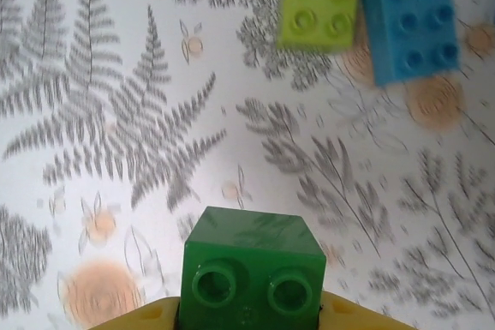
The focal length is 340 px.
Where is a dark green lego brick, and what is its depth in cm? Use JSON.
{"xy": [251, 303], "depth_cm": 7.6}
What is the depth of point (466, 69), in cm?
17.1
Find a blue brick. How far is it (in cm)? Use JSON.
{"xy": [411, 27], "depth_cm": 14.6}
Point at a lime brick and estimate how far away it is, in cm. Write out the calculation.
Pixel: (319, 13)
Opposite edges: (280, 11), (356, 17)
Apparent size = √((356 - 280)² + (17 - 11)²) = 76 px
Actual size ≈ 3.3 cm
Distance from the camera = focal length × actual size / apparent size = 340 × 3.3 / 76 = 14.8 cm
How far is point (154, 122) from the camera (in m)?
0.167
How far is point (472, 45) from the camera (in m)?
0.169
